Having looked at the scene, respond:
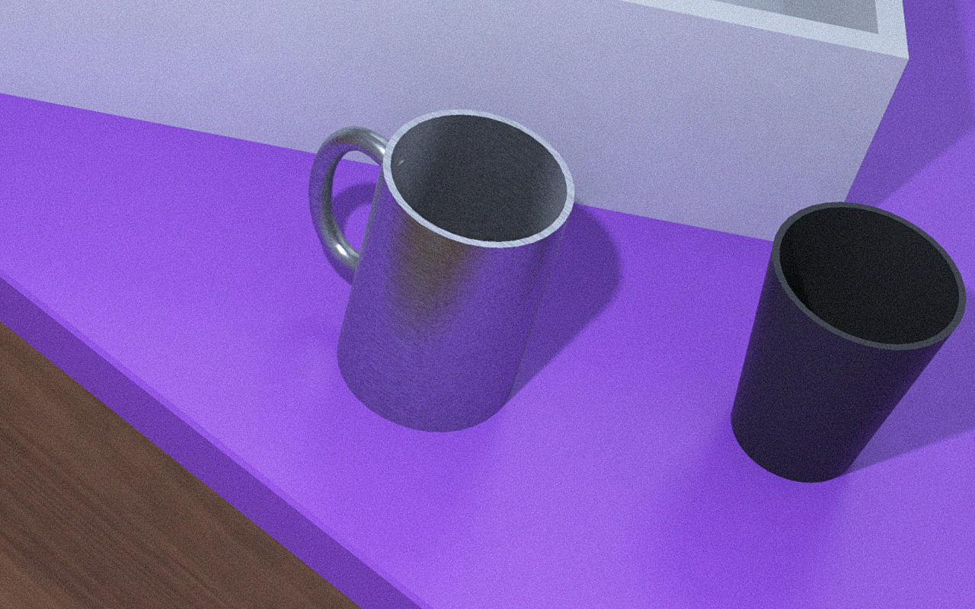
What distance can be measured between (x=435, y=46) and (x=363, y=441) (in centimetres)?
18.0

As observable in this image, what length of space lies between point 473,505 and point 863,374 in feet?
0.538

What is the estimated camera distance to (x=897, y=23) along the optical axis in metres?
0.997

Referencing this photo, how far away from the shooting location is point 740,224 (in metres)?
1.058

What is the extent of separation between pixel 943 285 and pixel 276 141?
0.308 meters

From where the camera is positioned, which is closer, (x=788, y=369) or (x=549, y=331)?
(x=788, y=369)

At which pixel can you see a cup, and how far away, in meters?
(823, 369), 0.905 meters

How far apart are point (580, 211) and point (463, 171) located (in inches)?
5.05

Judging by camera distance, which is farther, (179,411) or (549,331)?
(549,331)

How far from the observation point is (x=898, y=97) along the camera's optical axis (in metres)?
1.157

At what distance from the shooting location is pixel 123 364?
0.932m

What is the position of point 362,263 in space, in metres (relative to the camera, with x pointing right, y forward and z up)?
(-0.050, 0.914, 0.016)

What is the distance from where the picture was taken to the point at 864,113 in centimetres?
100.5

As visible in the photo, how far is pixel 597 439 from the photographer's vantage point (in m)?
0.958

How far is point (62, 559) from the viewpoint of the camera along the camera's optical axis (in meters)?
1.797

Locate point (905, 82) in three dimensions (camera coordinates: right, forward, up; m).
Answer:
(0.213, 1.167, 0.113)

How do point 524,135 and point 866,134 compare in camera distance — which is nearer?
point 524,135

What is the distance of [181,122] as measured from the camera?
103.1cm
